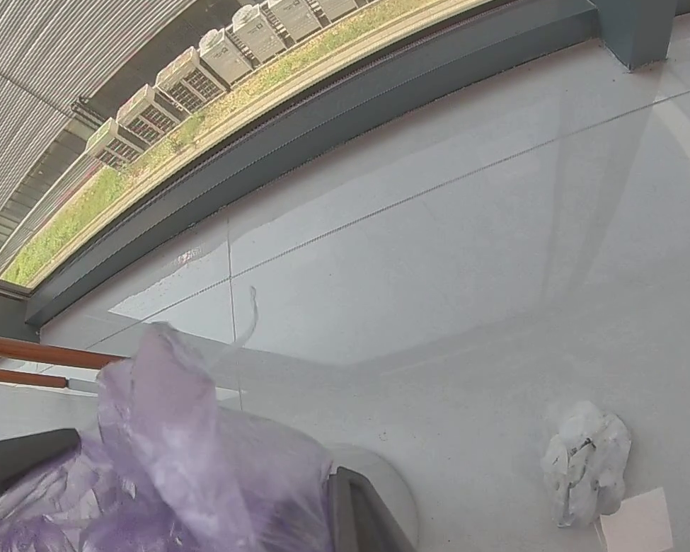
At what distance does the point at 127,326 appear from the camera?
64.3 cm

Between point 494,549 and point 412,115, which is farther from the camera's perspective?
point 412,115

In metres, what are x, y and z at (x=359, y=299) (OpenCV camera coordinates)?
(0.017, 0.028, 0.440)

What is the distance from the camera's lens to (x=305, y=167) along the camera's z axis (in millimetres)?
549

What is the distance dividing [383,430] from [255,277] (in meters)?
0.28

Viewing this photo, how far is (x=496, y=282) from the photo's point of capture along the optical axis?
1.219 feet

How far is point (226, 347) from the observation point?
51.2cm

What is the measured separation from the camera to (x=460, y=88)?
46.8 centimetres

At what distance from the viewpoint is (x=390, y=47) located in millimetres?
488

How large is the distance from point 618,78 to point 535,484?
1.571 ft

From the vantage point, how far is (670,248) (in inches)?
11.68

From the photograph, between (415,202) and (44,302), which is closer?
(415,202)

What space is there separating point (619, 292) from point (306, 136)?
0.44 metres

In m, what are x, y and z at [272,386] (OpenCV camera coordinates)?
(-0.093, 0.143, 0.458)

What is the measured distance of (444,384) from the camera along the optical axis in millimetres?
362

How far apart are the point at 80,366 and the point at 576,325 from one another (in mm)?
653

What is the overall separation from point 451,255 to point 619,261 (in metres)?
0.18

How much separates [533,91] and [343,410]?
1.510 feet

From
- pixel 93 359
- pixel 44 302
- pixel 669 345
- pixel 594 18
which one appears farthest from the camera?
pixel 44 302

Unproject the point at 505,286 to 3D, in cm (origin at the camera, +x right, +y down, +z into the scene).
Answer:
(16.7, 1.0, 36.6)

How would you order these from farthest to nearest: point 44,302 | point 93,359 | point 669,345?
1. point 44,302
2. point 93,359
3. point 669,345

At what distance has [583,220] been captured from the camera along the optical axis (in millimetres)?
348

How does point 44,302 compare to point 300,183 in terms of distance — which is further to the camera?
point 44,302
